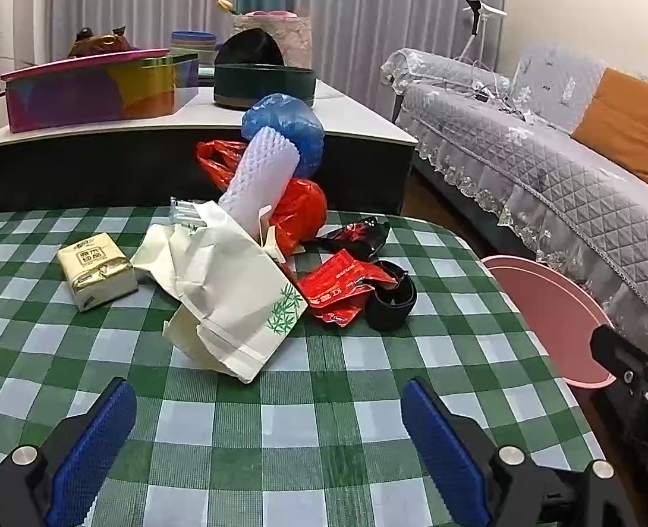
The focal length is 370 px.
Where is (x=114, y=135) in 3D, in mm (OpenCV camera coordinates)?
(-227, -147, 341)

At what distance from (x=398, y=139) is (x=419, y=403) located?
36.4 centimetres

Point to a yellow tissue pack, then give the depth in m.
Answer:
(98,272), 0.246 m

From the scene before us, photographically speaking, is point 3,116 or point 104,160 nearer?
point 104,160

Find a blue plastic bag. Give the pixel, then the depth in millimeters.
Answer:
(288, 126), 316 millimeters

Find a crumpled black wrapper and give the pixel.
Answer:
[356,237]

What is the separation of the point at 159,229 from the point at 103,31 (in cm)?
222.6

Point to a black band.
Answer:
(392,299)

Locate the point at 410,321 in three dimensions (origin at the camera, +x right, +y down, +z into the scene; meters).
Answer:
(0.072, 0.047, 0.295)

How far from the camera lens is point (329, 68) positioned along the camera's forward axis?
2.066 metres

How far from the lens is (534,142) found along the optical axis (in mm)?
827

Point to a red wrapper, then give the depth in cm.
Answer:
(339, 287), 28.3 cm

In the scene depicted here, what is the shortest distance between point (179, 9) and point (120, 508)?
234.4cm

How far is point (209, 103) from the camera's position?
0.485 metres

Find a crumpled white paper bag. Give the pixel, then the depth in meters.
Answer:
[229,296], 0.210 meters

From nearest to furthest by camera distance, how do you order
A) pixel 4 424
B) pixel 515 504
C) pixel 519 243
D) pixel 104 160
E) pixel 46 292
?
pixel 515 504 → pixel 4 424 → pixel 46 292 → pixel 104 160 → pixel 519 243

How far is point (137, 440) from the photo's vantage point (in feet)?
0.552

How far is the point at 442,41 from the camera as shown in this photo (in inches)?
79.21

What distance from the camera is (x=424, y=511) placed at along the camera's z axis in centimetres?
16.1

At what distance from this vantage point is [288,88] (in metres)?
0.437

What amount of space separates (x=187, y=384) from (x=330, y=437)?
0.094 metres

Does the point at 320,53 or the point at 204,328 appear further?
the point at 320,53

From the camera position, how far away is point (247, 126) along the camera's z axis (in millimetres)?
308
